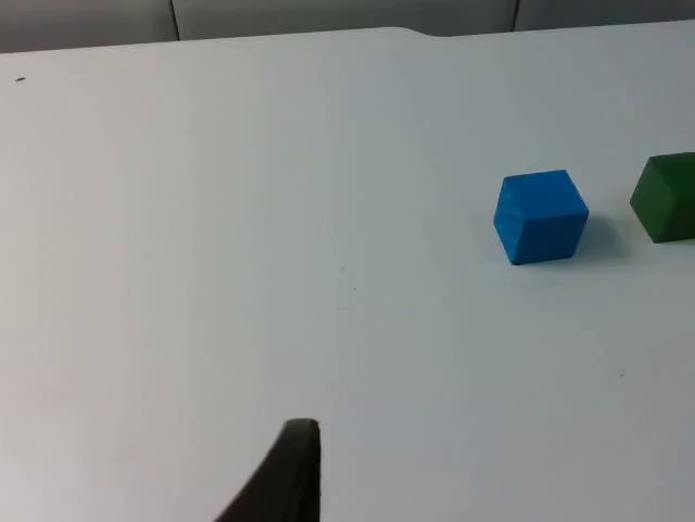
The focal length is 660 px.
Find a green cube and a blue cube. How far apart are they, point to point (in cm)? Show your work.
Green cube: at (669, 196), depth ≈ 51.4 cm
Blue cube: at (540, 216), depth ≈ 49.1 cm
Offset across the image ≈ 10.6 cm
Depth offset = 51.4 - 49.1 = 2.3 cm
Total distance = √(offset across the image² + depth offset²) = √(10.6² + 2.3²) = 10.8 cm
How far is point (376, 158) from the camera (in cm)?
61.3
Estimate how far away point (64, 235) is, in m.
0.55
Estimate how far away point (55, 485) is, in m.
0.41
